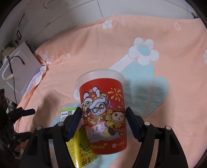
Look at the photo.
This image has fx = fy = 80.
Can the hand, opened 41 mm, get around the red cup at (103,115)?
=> No.
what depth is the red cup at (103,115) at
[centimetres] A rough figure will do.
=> 9 cm.
